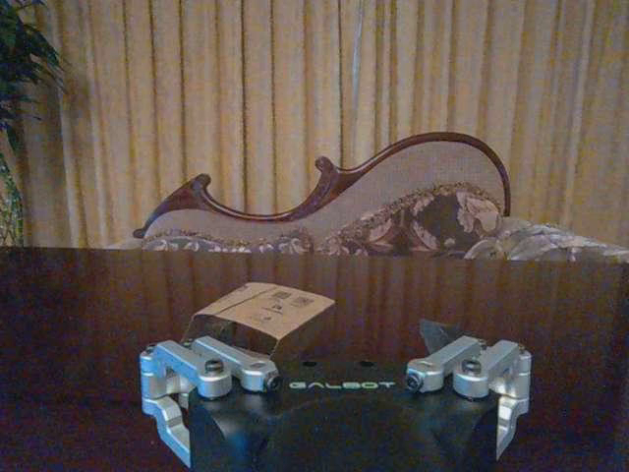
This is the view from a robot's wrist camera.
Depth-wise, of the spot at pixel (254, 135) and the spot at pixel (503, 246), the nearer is the spot at pixel (503, 246).
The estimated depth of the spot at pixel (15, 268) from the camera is forty-seven centimetres.
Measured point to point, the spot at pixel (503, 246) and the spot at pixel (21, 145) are two hundred seventy-one centimetres apart.
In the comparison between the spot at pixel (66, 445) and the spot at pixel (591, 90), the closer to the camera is the spot at pixel (66, 445).
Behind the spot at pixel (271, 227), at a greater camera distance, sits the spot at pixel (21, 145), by sixty-one centimetres.
